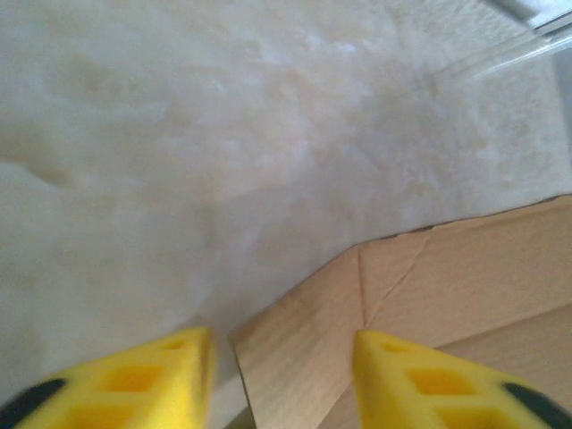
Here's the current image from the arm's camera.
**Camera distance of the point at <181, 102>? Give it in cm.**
It's 11.0 cm away.

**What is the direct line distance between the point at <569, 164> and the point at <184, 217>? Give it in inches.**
About 21.2 in.

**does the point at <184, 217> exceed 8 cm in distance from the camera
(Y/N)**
Y

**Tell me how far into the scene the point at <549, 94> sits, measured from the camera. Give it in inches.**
It's 16.8 in away.

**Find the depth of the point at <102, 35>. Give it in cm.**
Depth: 9.7 cm.

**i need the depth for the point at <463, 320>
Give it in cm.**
Estimated at 17.4 cm.

